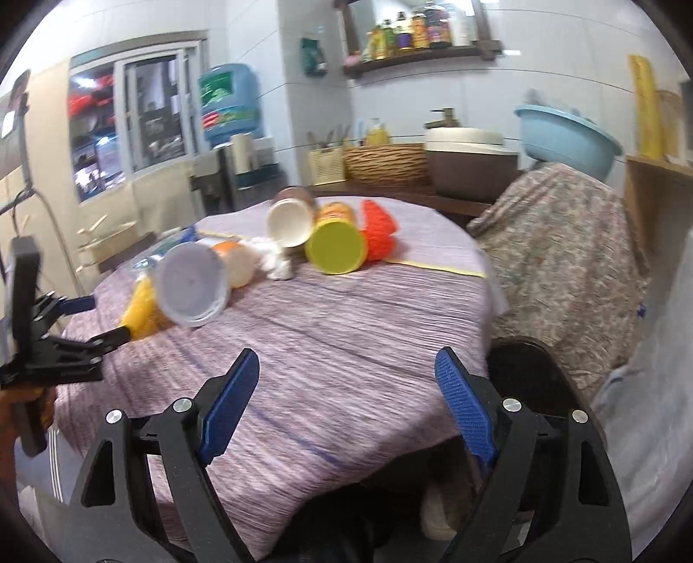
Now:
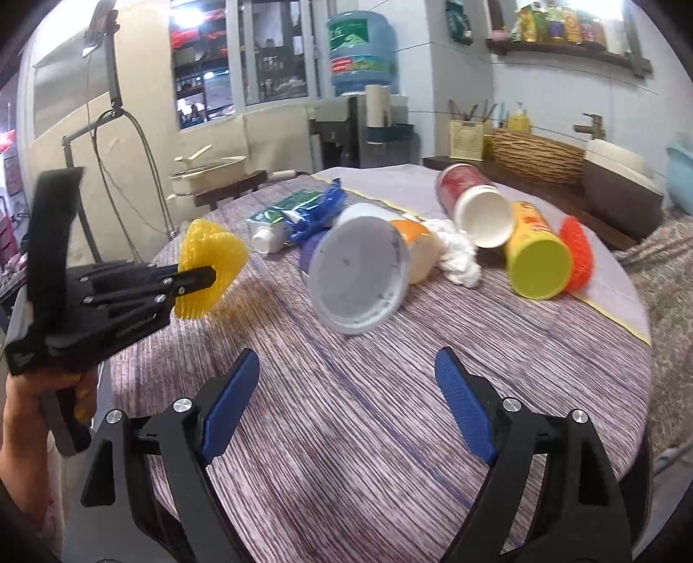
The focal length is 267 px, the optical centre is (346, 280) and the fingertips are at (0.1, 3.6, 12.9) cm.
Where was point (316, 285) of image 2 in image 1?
[164, 300]
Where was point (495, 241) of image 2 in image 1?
[300, 239]
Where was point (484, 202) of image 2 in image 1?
[283, 212]
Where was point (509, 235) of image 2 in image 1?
[310, 231]
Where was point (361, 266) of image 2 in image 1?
[200, 282]
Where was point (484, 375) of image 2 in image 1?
[283, 331]
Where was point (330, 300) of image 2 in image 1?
[180, 309]
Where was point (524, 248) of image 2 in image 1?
[314, 235]
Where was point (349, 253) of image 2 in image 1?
[191, 275]
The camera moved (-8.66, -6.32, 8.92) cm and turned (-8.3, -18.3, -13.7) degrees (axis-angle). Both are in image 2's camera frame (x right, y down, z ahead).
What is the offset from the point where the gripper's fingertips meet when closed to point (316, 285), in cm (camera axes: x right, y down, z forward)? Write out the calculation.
Same point in image 1: (164, 300)
Lens distortion: too large to triangulate
Depth ≈ 19.0 cm
Right of the camera = (x - centre x) * depth / focal length = (316 - 346) * 19.0 / 267 = -2.1 cm
Down from the camera = (y - centre y) * depth / focal length = (285 - 280) * 19.0 / 267 = 0.4 cm
Offset = (right, down, depth) - fingertips = (-2.1, 0.4, 19.0) - (0.1, 3.6, 12.9) = (-2.2, -3.2, 6.1) cm
Between the fingers? no
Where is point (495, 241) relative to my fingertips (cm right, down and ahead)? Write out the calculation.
Same point in image 1: (300, 239)
Lens distortion: too large to triangulate
Depth ≈ 24.7 cm
Right of the camera ≈ 15.6 cm
Down from the camera ≈ -4.1 cm
Offset = (right, down, depth) - fingertips = (15.6, -4.1, 24.7) - (0.1, 3.6, 12.9) = (15.5, -7.7, 11.8) cm
Between the fingers? no
